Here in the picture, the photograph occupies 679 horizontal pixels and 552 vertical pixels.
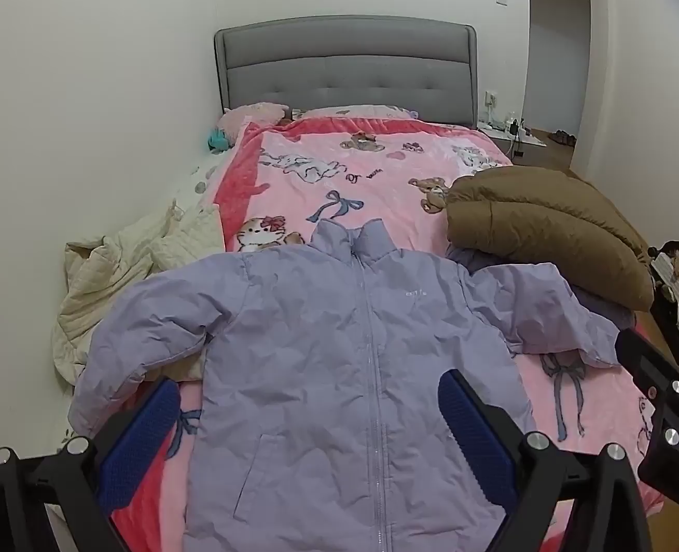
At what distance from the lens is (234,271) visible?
57.5 cm

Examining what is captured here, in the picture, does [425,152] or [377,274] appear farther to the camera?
[425,152]

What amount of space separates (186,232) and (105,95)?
1.637ft

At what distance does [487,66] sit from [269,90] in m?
1.414

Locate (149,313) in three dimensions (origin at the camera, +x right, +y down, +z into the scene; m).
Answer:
(-0.283, 0.054, 0.416)

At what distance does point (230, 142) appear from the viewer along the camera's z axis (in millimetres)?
1418

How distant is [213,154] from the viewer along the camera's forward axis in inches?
56.21

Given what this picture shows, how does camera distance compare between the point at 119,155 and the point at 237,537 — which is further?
the point at 119,155

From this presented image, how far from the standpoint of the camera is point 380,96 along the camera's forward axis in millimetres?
1616

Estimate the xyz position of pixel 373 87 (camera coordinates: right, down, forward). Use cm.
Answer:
(21.2, -107.6, 159.5)

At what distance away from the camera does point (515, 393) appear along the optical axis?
1.359 feet

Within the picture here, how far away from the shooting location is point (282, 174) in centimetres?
108.3

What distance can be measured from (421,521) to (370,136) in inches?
55.77

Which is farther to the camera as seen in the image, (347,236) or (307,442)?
(347,236)

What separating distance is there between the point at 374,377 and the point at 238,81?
182.4 cm

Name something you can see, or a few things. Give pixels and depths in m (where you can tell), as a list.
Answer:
- pink cartoon blanket (368,170): 1.090 m
- lilac zip-up puffer jacket (336,372): 0.478 m
- cream quilt (119,284)

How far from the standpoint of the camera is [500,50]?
151.7 cm

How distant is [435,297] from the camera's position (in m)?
0.596
